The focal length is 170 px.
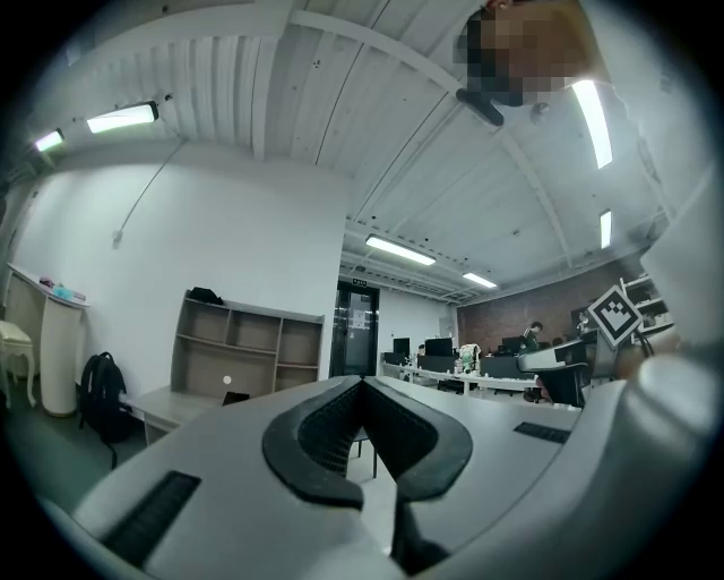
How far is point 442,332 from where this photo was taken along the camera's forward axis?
4928mm

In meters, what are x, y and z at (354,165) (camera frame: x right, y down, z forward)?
(-0.070, -1.302, 1.563)

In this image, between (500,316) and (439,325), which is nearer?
(500,316)

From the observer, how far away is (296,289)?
1144 mm

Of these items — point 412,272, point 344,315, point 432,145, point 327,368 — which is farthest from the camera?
point 344,315

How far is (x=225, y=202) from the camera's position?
1046mm

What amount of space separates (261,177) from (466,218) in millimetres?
2531

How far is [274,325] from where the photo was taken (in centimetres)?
102.0

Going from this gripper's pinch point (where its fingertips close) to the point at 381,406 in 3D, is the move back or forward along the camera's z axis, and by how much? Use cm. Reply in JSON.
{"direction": "back", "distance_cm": 2.7}

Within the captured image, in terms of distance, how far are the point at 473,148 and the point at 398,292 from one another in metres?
3.828

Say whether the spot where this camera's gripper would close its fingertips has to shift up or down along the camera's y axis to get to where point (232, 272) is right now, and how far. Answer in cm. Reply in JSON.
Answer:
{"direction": "up", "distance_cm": 16.4}

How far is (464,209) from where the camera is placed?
1.931 m

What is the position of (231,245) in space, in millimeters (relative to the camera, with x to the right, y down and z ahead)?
(-917, -309, 1008)

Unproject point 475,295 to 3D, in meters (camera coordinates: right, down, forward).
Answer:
(3.542, 0.189, 4.672)

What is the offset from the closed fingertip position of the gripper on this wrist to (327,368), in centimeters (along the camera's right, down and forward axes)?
(-23.8, 49.2, 97.4)

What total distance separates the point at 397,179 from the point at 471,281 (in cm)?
352.1

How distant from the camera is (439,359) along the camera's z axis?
7.773ft

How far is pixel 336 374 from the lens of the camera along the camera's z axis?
11.769 feet

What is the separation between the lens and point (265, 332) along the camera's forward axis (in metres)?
0.985

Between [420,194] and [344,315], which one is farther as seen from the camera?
[344,315]

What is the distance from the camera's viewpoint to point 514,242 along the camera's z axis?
2356 mm

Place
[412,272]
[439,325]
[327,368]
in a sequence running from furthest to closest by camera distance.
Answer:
[439,325] → [412,272] → [327,368]

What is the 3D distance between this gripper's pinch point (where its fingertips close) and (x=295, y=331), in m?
1.082

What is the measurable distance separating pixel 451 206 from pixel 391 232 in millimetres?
973

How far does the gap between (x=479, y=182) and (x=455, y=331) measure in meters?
4.741

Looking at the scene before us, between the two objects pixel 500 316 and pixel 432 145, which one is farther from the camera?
pixel 500 316

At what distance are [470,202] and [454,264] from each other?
5.361 ft
